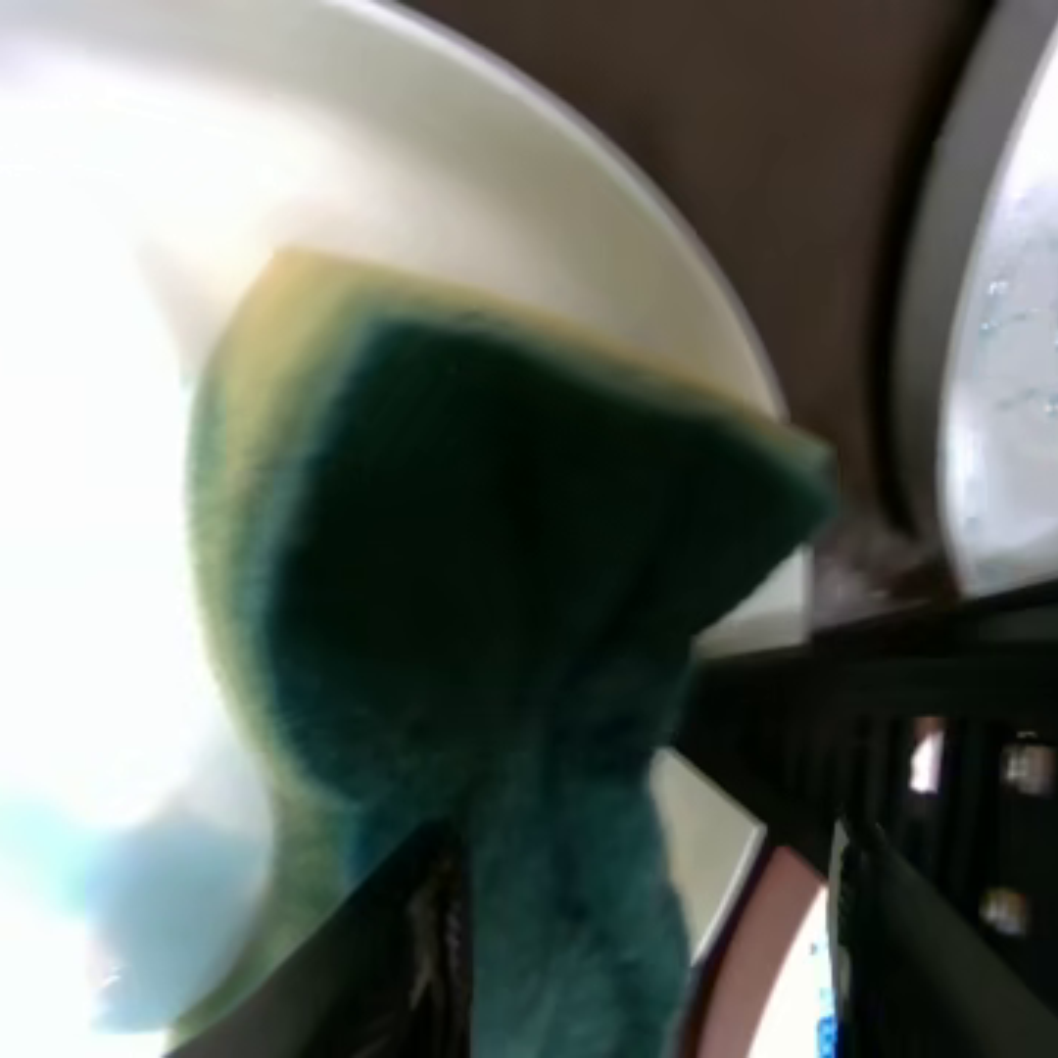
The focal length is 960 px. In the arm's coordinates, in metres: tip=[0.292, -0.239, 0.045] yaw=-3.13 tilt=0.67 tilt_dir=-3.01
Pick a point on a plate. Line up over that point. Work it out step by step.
Plate: pixel (19, 177)
Where the gripper would land: (407, 654)
Offset right in the image: about -0.035 m
Offset up in the image: about 0.064 m
Image right, in the arm's axes = (cos(yaw), sin(yaw)) = (cos(-3.13), sin(-3.13)) = (-1.000, -0.012)
Image up, in the arm's axes = (-sin(yaw), cos(yaw)) = (0.012, -1.000)
Move = offset right * image right + offset up * image up = -0.035 * (-1.000, -0.012) + 0.064 * (0.012, -1.000) = (0.036, -0.064) m
Goal = tip + move = (0.292, -0.239) + (0.036, -0.064) = (0.328, -0.303) m
Distance to move = sqrt(0.036^2 + (-0.064)^2) = 0.073 m
Lined up to begin with (within 0.02 m)? 0.073 >= 0.02, so no
